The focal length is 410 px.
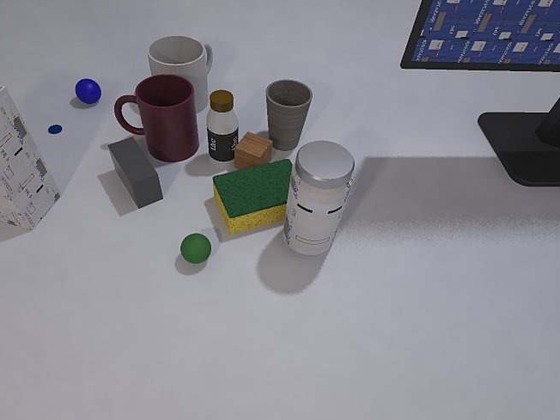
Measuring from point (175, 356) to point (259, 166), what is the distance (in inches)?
10.21

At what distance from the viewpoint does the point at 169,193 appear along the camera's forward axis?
1.806 ft

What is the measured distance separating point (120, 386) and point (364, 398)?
0.24 m

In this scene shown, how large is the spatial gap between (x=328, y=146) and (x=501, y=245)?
0.29 meters

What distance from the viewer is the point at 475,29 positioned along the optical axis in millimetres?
499

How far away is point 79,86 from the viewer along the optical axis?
0.63 meters

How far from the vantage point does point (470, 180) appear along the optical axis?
61.4 centimetres

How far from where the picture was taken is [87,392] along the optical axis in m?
0.38

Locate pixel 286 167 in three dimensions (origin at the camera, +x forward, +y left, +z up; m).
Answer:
(0.544, -0.008, 0.056)

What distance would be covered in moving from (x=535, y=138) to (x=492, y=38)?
24.7cm

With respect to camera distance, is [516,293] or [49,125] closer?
[516,293]

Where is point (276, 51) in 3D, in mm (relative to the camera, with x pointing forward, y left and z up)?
(803, 6, 308)

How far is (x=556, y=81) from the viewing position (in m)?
0.81

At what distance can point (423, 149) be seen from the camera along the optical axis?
0.65 metres

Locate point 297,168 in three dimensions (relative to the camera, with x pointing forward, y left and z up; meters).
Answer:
(0.416, -0.018, 0.042)

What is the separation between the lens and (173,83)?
572 mm

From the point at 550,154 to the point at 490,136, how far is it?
93 millimetres

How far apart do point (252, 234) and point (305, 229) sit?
8.7 centimetres

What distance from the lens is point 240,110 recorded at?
2.224 ft
